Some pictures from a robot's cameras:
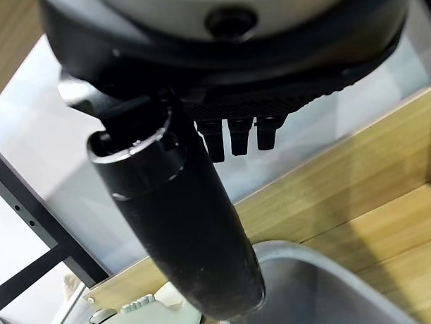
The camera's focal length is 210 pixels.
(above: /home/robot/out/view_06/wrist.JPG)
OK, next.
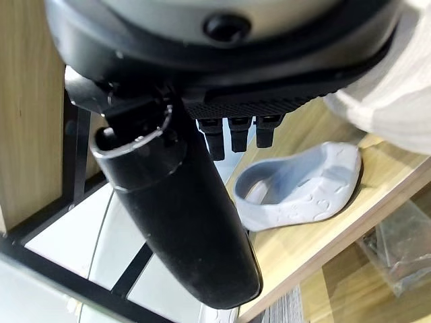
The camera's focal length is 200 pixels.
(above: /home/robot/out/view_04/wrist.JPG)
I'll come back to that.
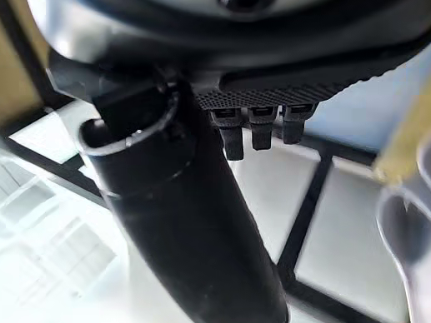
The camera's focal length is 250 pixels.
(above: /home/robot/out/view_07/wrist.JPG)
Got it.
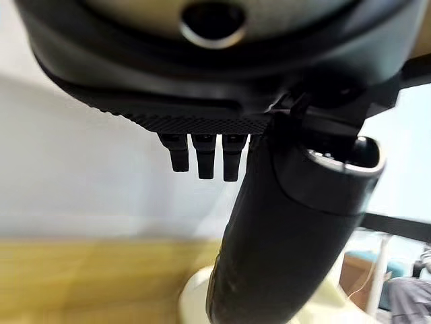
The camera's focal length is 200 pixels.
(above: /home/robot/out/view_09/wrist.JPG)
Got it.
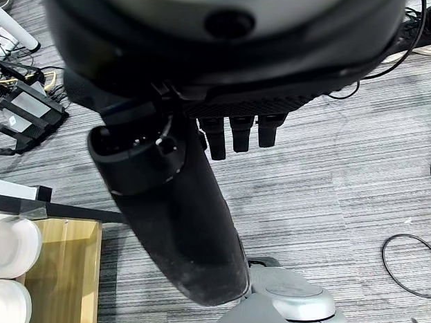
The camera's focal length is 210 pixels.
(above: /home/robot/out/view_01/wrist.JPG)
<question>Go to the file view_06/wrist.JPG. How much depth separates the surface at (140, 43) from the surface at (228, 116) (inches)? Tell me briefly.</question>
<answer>Roughly 1.3 inches.</answer>
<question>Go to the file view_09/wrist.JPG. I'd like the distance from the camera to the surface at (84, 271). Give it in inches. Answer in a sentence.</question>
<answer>The surface at (84, 271) sits about 8.8 inches away.</answer>
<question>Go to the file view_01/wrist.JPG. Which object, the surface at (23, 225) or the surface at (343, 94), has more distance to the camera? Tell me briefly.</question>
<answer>The surface at (343, 94), by depth.</answer>
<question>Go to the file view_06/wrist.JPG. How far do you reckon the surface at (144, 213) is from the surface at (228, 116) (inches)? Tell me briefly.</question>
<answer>approx 1.7 inches</answer>
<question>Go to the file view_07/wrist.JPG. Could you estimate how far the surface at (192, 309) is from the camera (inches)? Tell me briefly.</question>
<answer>Close to 2.6 inches.</answer>
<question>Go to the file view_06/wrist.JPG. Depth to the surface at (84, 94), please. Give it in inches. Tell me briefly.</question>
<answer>About 2.3 inches.</answer>
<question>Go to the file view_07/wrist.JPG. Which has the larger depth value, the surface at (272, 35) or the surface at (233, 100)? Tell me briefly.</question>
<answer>Looks like the surface at (233, 100).</answer>
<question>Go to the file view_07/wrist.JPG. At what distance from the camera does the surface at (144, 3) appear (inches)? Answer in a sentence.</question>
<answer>I'd say 1.7 inches.</answer>
